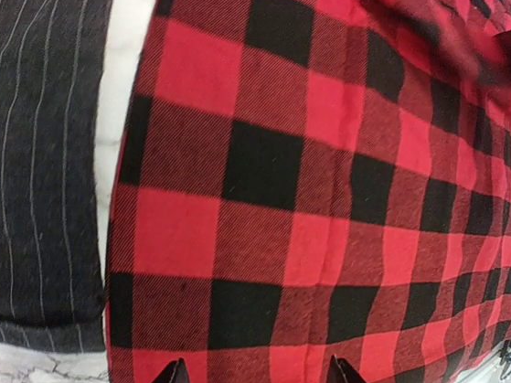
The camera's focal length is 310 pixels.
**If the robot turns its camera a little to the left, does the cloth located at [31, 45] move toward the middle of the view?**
Yes

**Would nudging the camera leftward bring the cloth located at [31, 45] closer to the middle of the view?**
Yes

